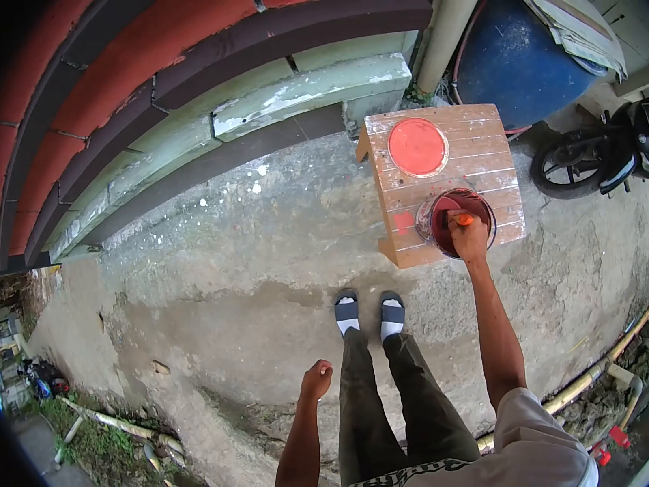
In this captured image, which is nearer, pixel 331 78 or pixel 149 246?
pixel 331 78

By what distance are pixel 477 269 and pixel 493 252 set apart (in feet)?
2.771

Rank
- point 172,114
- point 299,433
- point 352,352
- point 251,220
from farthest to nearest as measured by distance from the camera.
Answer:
point 251,220, point 352,352, point 172,114, point 299,433

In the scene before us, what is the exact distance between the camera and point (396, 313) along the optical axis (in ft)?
3.572

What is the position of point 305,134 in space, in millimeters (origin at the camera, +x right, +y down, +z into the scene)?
(-93, -485, 1038)

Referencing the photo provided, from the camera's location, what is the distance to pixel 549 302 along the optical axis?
0.977 meters

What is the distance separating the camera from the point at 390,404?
1.112 metres

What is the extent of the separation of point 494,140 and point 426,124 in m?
0.235

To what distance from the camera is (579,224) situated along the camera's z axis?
89.3 cm

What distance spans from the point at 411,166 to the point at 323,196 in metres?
0.544

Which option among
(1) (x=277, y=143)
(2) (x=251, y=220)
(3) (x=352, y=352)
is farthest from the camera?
(2) (x=251, y=220)

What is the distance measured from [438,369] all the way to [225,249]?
1.279m

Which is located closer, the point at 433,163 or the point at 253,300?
the point at 433,163

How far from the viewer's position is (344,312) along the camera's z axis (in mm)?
1134

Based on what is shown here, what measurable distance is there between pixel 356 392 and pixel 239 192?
1.020 m

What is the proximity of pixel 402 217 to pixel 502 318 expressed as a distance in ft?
1.270

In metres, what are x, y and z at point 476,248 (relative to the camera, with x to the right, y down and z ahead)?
(0.296, 0.009, 0.425)

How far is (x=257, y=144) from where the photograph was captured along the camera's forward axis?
95.8 centimetres

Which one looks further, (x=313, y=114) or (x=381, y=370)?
(x=381, y=370)

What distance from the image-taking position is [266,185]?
3.809 feet

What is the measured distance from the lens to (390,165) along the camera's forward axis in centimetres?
64.4

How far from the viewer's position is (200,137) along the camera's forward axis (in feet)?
2.176

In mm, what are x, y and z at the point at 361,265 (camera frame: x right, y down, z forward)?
(172, 102, 1140)
